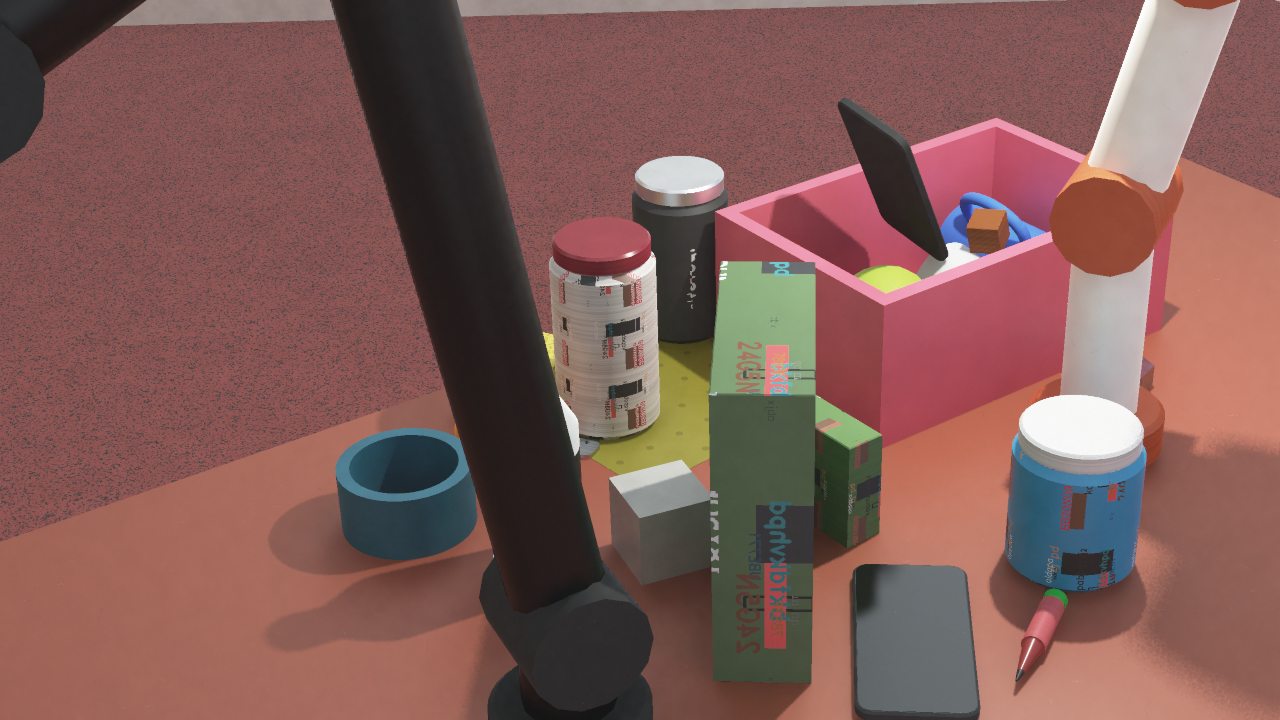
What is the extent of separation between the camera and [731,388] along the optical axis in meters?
1.145

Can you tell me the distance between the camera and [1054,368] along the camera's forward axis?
1.556 meters

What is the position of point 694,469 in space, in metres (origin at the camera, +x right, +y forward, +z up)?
(0.040, 1.456, -0.080)

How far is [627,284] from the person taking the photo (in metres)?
1.429

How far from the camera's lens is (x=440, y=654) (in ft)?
4.181

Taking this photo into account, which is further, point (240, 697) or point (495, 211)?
point (240, 697)

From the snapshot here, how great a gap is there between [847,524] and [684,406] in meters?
0.224

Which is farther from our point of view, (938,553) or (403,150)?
(938,553)

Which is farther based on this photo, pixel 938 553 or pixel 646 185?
pixel 646 185

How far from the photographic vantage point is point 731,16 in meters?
4.178

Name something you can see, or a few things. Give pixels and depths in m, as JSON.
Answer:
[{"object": "phone", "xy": [893, 178], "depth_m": 1.523}, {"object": "box", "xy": [763, 471], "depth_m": 1.163}]

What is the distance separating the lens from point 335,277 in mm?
3177

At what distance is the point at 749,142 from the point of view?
3597 mm

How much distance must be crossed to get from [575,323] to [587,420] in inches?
3.18

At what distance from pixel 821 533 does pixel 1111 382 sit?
23.5 cm

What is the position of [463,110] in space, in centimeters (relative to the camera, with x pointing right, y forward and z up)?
(-8.4, 95.0, 11.9)

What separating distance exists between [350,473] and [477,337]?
0.407 metres

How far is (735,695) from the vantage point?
123.0 centimetres
